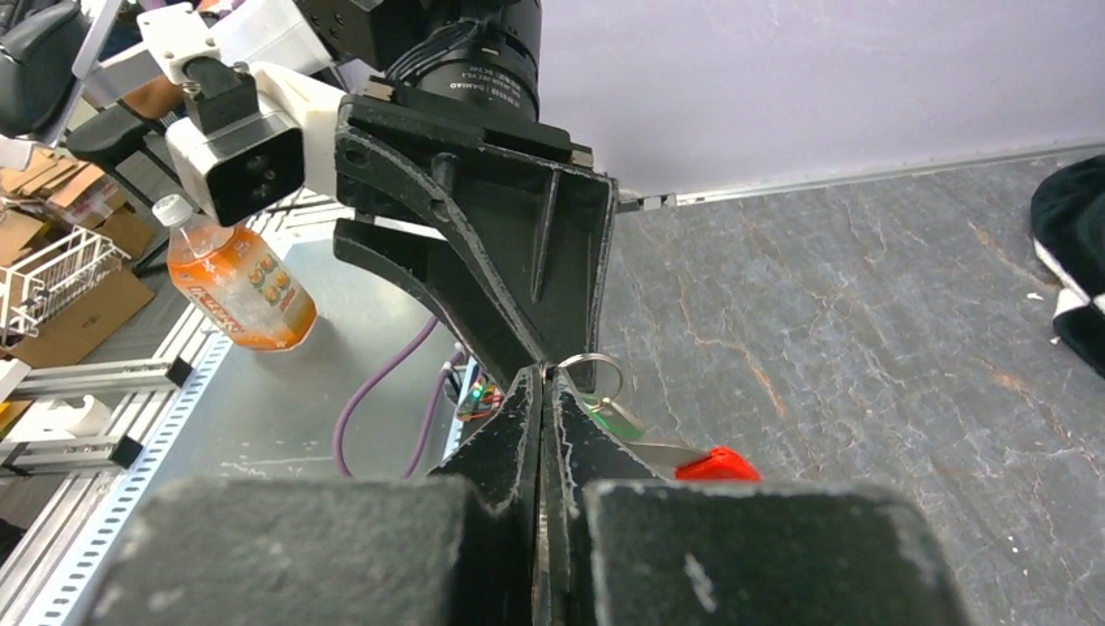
the orange drink bottle located at 241,288 span across - 0.102 meters
sensor-to-orange drink bottle located at 241,288 distance - 0.587 meters
the orange drink bottle located at 241,288 estimated length - 0.200 meters
